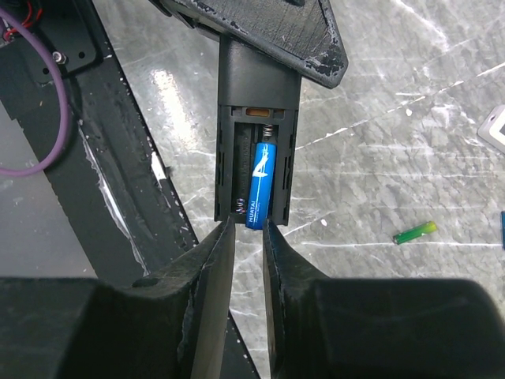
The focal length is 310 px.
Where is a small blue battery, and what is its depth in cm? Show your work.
Position in the image: (262, 181)
Edge pixels: (254, 229), (267, 143)
Size in pixels = sqrt((267 - 254)^2 + (229 - 143)^2) = 87 px
Physical size ≈ 4.4 cm
Distance from the camera = focal length * physical size / size in pixels = 310 * 4.4 / 87 = 15.7 cm
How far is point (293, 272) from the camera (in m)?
0.084
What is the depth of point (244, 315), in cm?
35.0
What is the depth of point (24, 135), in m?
0.321
